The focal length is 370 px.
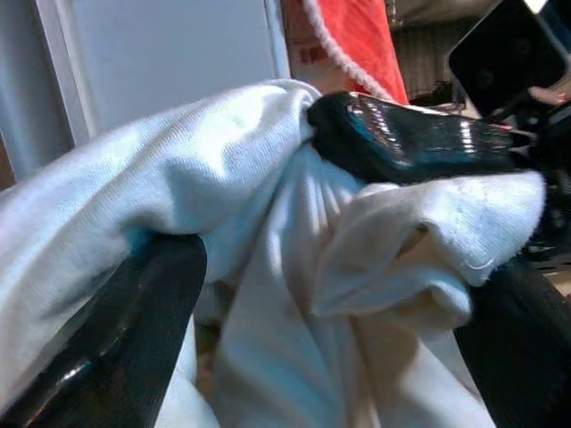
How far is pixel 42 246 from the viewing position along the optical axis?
7.4 cm

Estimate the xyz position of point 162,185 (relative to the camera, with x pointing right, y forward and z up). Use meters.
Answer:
(-0.028, 0.080, 0.006)

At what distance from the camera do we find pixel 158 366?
7.0cm

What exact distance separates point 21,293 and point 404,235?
7.4cm

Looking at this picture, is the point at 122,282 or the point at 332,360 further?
the point at 332,360

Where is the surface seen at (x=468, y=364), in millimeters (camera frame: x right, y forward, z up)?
(38, 75, -31)

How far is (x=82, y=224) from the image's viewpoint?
0.074m

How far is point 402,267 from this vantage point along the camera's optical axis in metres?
0.071

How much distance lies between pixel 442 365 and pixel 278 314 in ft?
0.155

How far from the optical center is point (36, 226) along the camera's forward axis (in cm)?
7.7

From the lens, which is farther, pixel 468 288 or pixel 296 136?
pixel 296 136

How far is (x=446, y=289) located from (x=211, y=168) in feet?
0.181

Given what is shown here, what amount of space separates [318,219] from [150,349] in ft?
0.175

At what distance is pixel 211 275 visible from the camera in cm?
11.4

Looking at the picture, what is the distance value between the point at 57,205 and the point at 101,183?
1.0 cm

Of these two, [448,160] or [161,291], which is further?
[448,160]

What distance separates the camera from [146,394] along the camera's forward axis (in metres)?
0.066

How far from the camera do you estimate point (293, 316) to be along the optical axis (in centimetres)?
10.5

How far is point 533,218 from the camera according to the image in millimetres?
69

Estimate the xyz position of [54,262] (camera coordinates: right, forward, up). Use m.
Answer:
(-0.047, 0.072, -0.010)
